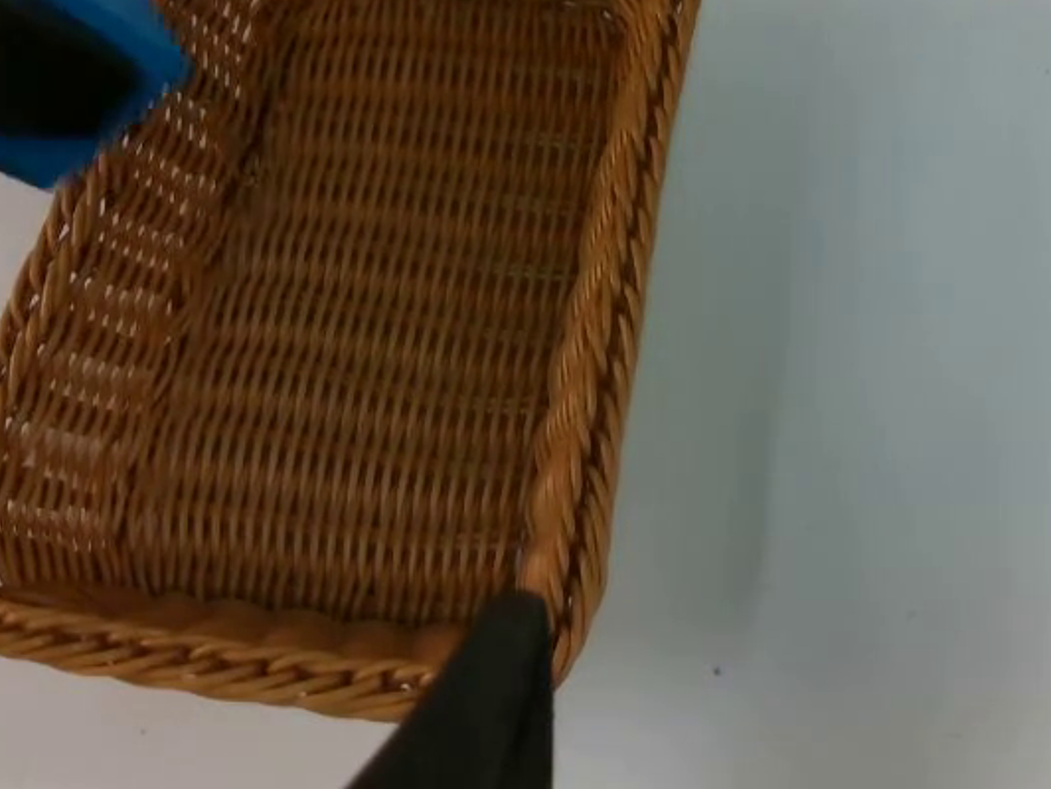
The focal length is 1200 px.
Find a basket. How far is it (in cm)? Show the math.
Pixel: (609, 335)
Endpoints: (53, 208), (641, 307)
Size in pixels = √((641 − 53)² + (307 − 208)²) = 596 px
Real size ≈ 18.7 cm
Distance = focal length × real size ÷ size in pixels = 1200 × 18.7 ÷ 596 = 37.7 cm
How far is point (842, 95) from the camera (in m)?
0.455
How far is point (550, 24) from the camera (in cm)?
45.4
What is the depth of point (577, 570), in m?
0.325
